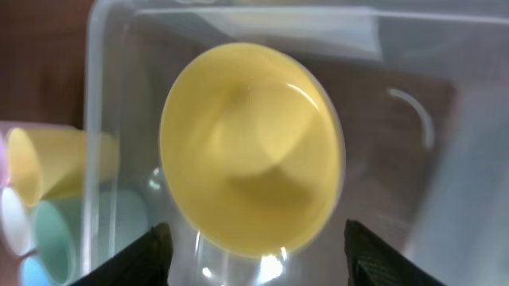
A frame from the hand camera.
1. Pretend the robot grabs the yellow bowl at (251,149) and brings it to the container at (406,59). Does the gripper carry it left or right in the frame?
right
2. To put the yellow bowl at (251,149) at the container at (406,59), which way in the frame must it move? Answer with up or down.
up
